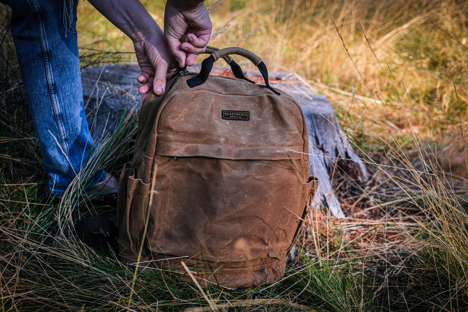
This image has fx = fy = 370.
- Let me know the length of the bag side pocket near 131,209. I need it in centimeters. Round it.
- 17 cm
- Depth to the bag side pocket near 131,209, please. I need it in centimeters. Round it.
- 68 cm
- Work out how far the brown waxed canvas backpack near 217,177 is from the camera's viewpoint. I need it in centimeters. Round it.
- 64 cm
